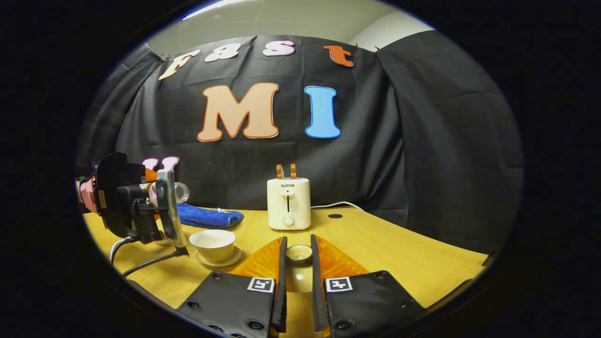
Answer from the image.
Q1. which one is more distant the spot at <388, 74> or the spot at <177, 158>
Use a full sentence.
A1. Of the two, the spot at <388, 74> and the spot at <177, 158>, the farther is the spot at <388, 74>.

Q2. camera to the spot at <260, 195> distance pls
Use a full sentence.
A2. The estimated depth of the spot at <260, 195> from the camera is 680 millimetres.

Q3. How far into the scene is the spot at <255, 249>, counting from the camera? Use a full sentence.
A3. From the viewpoint of this photo, the spot at <255, 249> is 302 millimetres away.

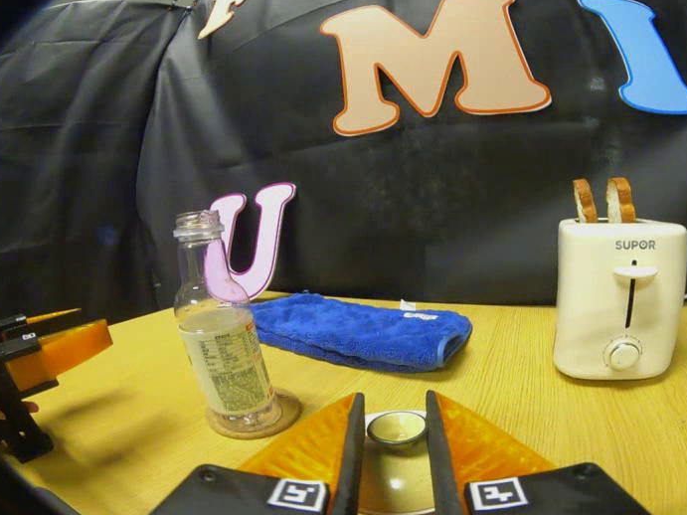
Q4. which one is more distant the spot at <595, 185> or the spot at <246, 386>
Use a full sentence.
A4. Of the two, the spot at <595, 185> and the spot at <246, 386>, the farther is the spot at <595, 185>.

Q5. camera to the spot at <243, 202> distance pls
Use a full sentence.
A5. The estimated depth of the spot at <243, 202> from the camera is 711 millimetres.

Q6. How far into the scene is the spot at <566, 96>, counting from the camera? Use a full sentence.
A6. From the viewpoint of this photo, the spot at <566, 96> is 358 millimetres away.

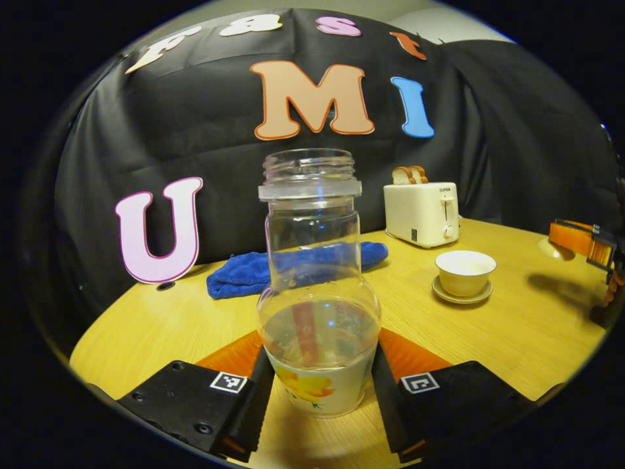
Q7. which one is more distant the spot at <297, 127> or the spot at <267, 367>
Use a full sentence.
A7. Of the two, the spot at <297, 127> and the spot at <267, 367>, the farther is the spot at <297, 127>.

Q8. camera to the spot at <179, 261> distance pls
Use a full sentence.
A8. The estimated depth of the spot at <179, 261> from the camera is 476 millimetres.

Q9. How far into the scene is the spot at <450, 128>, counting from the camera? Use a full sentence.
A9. From the viewpoint of this photo, the spot at <450, 128> is 662 millimetres away.

